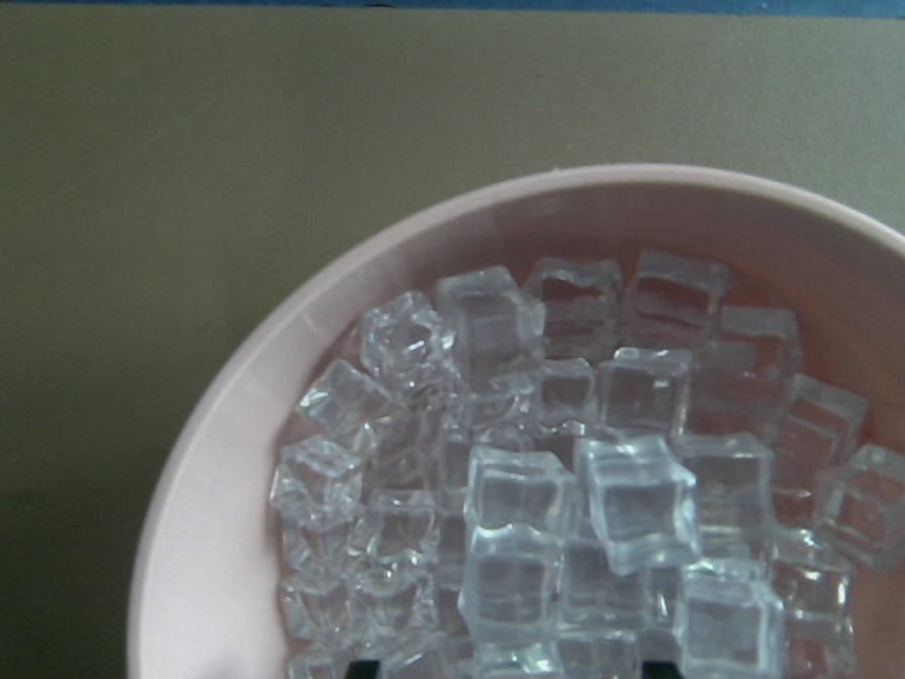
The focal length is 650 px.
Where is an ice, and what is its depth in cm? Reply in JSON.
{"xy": [580, 296], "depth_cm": 17.5}
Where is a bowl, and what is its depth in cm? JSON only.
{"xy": [806, 253], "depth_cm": 13.9}
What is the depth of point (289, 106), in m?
0.216
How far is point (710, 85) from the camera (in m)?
0.214
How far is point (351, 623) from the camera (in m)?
0.182
